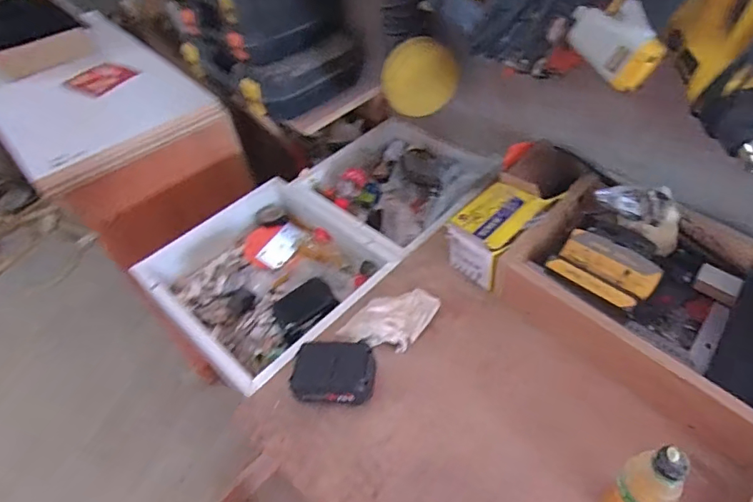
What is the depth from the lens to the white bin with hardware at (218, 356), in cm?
92.8
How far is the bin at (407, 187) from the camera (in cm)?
108.9
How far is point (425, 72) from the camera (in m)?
0.959
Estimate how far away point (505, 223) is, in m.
0.805
